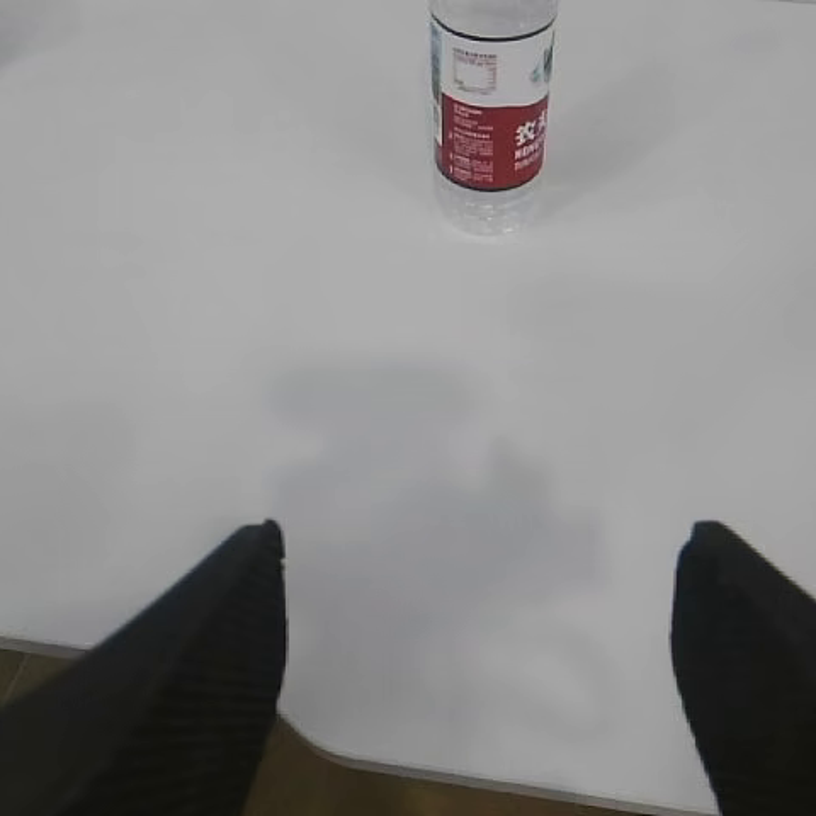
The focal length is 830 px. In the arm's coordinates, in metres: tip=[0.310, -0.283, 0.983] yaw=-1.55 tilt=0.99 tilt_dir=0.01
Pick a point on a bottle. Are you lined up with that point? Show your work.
Bottle: at (492, 46)
Spot straight below the gripper: (453, 770)
Offset right in the image ≈ 0.015 m
Offset up in the image ≈ 0.301 m
Image right, in the arm's axes = (cos(yaw), sin(yaw)) = (cos(-1.55), sin(-1.55)) = (0.021, -1.000)
Image up, in the arm's axes = (-sin(yaw), cos(yaw)) = (1.000, 0.021)
Move = offset right * image right + offset up * image up = 0.015 * (0.021, -1.000) + 0.301 * (1.000, 0.021) = (0.301, -0.009) m
Target = tip + move = (0.310, -0.283) + (0.301, -0.009) = (0.611, -0.292) m
Distance to move = sqrt(0.301^2 + (-0.009)^2) = 0.301 m
Lined up (within 0.02 m)? 0.301 >= 0.02, so no
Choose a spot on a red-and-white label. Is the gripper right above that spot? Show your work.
Red-and-white label: at (492, 84)
Spot straight below the gripper: (453, 770)
Offset right in the image ≈ 0.016 m
Offset up in the image ≈ 0.299 m
Image right, in the arm's axes = (cos(yaw), sin(yaw)) = (cos(-1.55), sin(-1.55)) = (0.021, -1.000)
Image up, in the arm's axes = (-sin(yaw), cos(yaw)) = (1.000, 0.021)
Move = offset right * image right + offset up * image up = 0.016 * (0.021, -1.000) + 0.299 * (1.000, 0.021) = (0.299, -0.010) m
Target = tip + move = (0.310, -0.283) + (0.299, -0.010) = (0.609, -0.293) m
Distance to move = sqrt(0.299^2 + (-0.010)^2) = 0.299 m
Lined up (within 0.02 m)? 0.299 >= 0.02, so no
